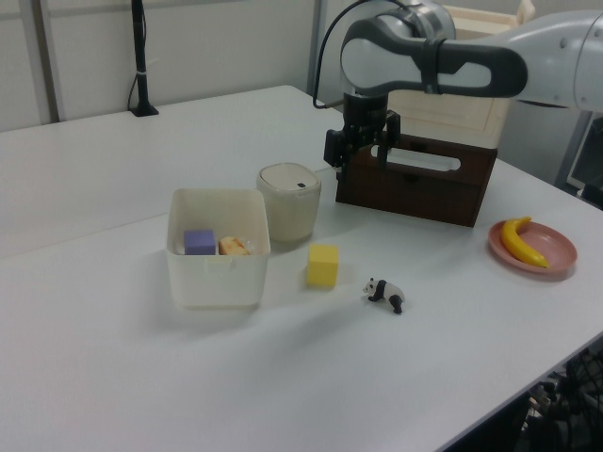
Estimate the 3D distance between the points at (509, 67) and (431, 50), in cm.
9.6
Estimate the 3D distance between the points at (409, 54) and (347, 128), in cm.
26.8
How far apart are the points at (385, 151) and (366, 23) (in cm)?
32.7
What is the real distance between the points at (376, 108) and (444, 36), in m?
0.173
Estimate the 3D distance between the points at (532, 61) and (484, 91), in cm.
6.0
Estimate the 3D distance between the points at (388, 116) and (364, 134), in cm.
6.9
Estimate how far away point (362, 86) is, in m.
0.776
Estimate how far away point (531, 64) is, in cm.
63.9
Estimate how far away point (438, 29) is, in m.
0.781
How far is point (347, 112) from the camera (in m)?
0.948
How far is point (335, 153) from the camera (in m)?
0.966
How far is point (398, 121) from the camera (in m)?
1.002
